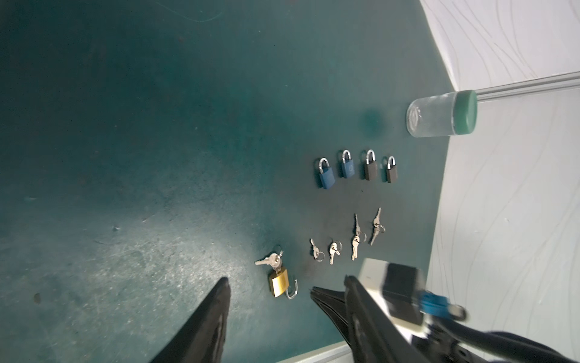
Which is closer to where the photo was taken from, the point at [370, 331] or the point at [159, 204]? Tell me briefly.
the point at [370, 331]
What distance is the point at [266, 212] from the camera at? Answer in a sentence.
The camera is 24.8 centimetres from the point at [266, 212].
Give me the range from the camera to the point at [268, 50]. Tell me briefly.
About 23.5 centimetres from the camera.
